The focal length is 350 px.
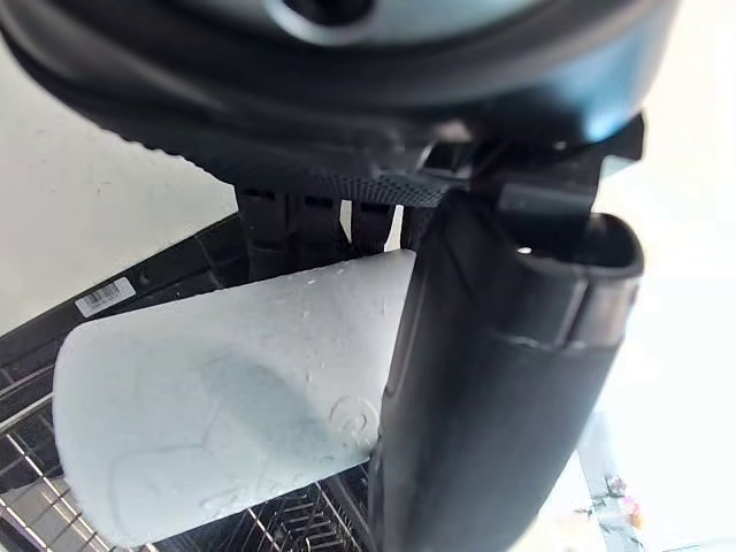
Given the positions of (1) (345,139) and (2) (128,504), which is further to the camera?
(2) (128,504)

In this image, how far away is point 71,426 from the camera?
7.7cm

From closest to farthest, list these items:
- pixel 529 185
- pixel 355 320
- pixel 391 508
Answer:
pixel 529 185, pixel 391 508, pixel 355 320

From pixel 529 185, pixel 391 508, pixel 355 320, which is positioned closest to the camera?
pixel 529 185

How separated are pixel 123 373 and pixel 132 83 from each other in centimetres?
6.5

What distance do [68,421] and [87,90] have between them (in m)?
0.070

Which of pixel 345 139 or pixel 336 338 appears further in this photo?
pixel 336 338

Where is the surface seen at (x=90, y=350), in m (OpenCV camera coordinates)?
(-0.070, 0.015, 0.084)

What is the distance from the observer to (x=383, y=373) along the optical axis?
89 mm

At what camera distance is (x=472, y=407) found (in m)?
0.055

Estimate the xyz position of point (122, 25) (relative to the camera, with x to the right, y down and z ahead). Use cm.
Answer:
(-3.0, -3.0, 4.0)

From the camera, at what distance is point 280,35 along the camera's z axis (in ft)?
0.135

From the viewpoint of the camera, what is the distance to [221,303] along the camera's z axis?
0.090m

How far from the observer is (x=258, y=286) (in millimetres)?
93

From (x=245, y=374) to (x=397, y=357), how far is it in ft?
0.125

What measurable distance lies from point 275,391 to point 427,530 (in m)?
0.044

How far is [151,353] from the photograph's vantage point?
84 mm

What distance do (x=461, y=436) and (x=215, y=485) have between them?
59 millimetres

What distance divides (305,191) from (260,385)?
4.8cm

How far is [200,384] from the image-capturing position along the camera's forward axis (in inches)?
3.24

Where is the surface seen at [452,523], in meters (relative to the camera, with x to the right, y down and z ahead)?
(0.013, 0.044, 0.066)

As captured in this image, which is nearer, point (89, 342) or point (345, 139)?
point (345, 139)

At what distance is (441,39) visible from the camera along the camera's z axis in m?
0.041
